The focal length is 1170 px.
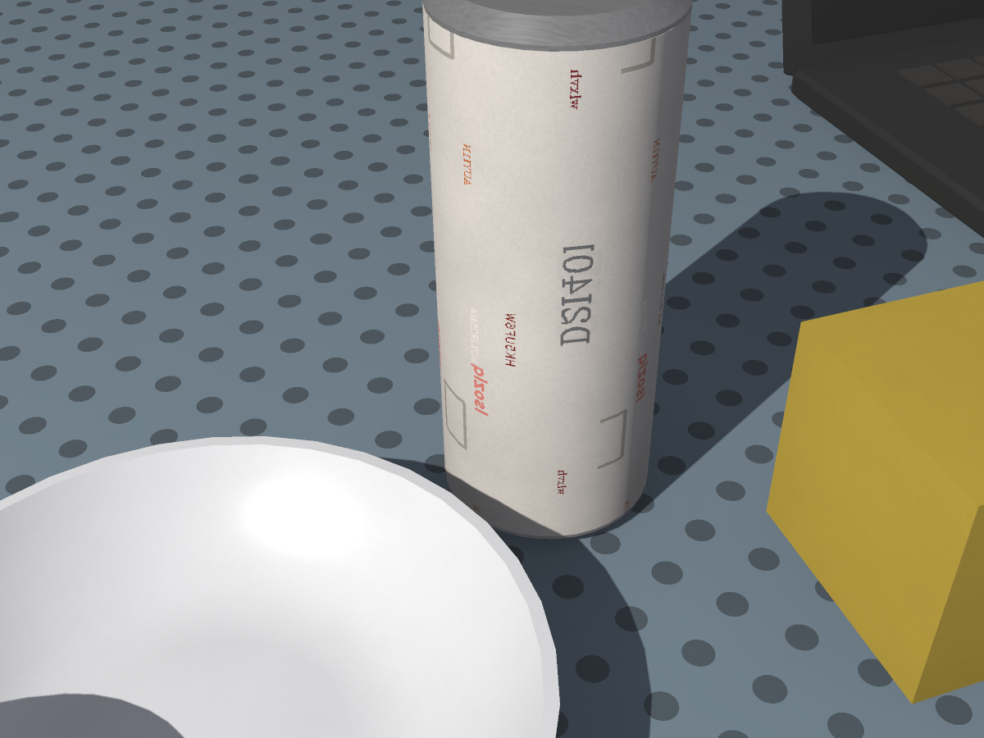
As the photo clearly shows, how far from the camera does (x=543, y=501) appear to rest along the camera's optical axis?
0.915 ft

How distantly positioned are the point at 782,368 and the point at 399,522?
0.14m

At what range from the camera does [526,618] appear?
0.24m

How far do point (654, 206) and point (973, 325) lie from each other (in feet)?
0.26

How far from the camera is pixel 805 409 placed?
26.9 cm

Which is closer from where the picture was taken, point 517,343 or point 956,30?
point 517,343

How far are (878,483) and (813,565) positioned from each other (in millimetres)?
42

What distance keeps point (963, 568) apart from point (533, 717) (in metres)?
0.09

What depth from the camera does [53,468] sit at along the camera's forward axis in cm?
31.5

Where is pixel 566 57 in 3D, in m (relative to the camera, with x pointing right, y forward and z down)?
(0.013, 0.211, -0.056)

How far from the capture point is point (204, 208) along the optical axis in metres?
0.42

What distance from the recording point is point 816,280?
1.258 feet

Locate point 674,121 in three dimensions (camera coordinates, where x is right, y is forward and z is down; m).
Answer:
(0.037, 0.234, -0.050)

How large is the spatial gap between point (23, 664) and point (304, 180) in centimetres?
23.3

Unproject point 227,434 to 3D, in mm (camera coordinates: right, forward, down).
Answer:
(-74, 326, 18)

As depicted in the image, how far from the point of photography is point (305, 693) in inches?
9.90

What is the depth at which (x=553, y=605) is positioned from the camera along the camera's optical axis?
0.28 m

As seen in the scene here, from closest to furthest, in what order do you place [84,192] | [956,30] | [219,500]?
[219,500] < [84,192] < [956,30]

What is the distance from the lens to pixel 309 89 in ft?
1.66

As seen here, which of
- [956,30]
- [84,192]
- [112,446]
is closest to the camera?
[112,446]

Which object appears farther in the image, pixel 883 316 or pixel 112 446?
pixel 112 446

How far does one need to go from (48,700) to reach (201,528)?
5.0 centimetres

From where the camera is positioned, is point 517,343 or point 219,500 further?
point 219,500
